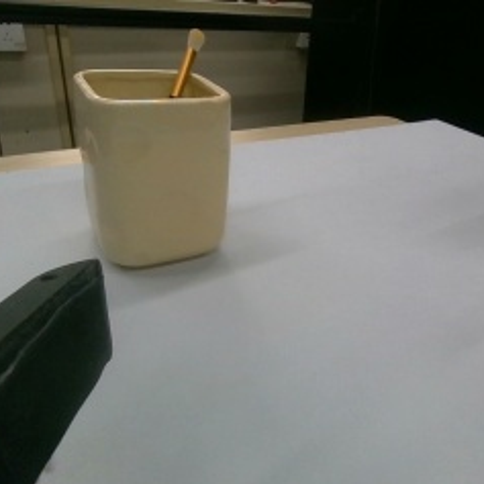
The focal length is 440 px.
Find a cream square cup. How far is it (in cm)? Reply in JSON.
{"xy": [154, 162], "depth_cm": 25.2}
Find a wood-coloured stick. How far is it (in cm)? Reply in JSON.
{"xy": [188, 64], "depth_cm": 30.3}
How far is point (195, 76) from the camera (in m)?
0.300
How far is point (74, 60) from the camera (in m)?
1.368
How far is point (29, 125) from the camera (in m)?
1.364
